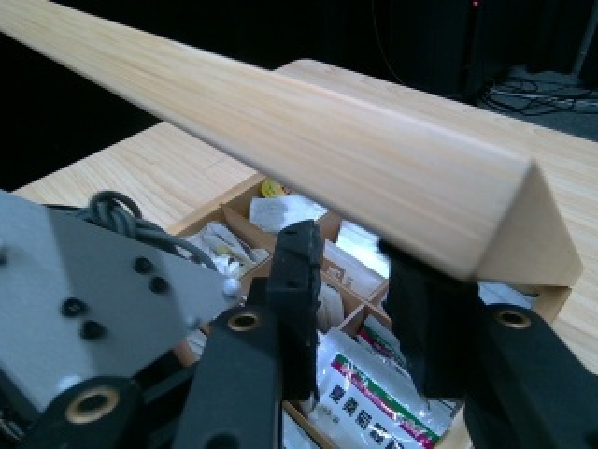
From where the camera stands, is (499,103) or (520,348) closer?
(520,348)

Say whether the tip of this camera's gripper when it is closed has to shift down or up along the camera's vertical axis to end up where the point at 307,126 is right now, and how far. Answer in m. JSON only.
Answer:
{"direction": "up", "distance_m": 0.021}

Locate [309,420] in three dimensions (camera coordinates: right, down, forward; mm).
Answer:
(5, 91, 189)

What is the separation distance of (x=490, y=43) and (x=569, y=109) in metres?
0.509

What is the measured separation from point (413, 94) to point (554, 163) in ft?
0.716

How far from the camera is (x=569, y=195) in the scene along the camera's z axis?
376mm

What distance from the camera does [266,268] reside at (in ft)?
0.842

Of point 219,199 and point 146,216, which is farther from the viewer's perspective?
point 146,216

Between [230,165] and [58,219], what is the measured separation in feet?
1.221

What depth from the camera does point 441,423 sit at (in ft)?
0.550

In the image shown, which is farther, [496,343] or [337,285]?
[337,285]

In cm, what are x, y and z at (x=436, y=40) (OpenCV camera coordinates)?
(65.0, -87.0, 188.0)

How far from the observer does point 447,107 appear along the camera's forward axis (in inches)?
20.68

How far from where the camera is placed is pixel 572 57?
84.33 inches

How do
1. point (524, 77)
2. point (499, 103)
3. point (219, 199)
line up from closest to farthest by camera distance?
point (219, 199), point (499, 103), point (524, 77)

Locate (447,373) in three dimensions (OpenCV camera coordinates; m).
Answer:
(0.029, 0.029, 0.077)

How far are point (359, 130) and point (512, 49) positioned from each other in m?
2.650

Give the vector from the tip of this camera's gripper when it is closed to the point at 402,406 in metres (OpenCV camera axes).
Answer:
(0.032, 0.074, 0.065)

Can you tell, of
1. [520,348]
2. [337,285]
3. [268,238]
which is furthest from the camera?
[268,238]

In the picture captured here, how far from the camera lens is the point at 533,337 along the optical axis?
0.065 m

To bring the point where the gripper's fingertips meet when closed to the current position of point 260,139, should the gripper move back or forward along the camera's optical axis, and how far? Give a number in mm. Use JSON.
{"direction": "back", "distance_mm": 46}

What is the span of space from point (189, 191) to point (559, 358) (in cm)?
42.1

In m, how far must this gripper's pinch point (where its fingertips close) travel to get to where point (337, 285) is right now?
0.125

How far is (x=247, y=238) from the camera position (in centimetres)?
28.8

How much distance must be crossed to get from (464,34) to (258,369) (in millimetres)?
2089

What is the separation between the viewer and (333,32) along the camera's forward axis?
178.4 cm

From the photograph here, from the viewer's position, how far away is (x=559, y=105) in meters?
1.974
